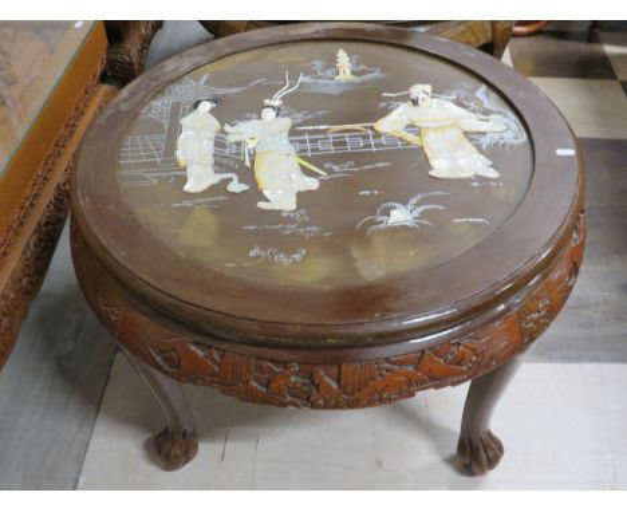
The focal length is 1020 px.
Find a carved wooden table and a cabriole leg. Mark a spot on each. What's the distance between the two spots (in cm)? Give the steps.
Carved wooden table: pixel (346, 237), depth ~ 142.7 cm
Cabriole leg: pixel (174, 416), depth ~ 162.8 cm
Offset across the image ~ 38.7 cm
Depth offset = 162.8 - 142.7 = 20.1 cm
Distance = sqrt(offset across the image**2 + depth offset**2) = sqrt(38.7**2 + 20.1**2) = 43.6 cm
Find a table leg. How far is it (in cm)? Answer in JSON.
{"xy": [480, 417], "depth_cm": 160.7}
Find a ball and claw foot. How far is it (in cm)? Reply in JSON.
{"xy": [480, 452], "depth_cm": 166.5}
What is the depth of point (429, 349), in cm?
134.4
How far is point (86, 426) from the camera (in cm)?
178.6
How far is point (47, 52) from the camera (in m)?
1.872
